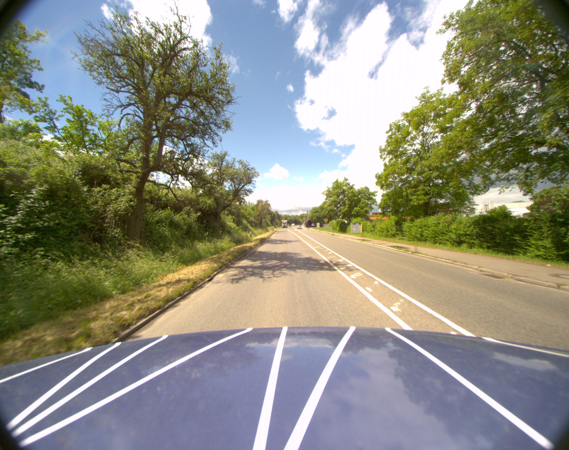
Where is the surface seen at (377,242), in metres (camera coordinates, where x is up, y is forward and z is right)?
(-1.34, 17.60, 8.05)

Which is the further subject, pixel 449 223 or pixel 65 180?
pixel 449 223

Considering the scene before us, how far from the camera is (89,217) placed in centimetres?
821

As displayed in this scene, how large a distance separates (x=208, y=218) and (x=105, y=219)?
382 inches

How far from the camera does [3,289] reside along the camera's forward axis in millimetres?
3709

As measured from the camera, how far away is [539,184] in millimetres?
7081

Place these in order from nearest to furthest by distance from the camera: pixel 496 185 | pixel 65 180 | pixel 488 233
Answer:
pixel 65 180 < pixel 488 233 < pixel 496 185

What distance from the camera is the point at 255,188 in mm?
20286

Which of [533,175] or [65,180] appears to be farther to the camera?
[533,175]

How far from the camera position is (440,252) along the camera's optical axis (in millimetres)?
11112

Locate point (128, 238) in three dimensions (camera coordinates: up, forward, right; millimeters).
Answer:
(-484, 8492, -6681)

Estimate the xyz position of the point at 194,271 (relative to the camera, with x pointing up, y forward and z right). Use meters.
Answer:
(-1.65, 7.55, -3.44)

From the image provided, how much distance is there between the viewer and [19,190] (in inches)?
242

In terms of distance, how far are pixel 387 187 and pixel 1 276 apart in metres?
20.4

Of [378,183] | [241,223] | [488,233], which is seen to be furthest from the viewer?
[241,223]

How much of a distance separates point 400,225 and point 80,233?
69.1 feet

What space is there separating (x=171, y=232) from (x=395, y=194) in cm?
1761

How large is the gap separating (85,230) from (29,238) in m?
1.30

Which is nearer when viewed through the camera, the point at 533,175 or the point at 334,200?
the point at 533,175

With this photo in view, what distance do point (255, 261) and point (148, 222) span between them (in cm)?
681

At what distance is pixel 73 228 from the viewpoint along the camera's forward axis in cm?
653

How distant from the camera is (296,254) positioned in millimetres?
11156

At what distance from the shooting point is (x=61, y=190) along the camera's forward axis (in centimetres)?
731
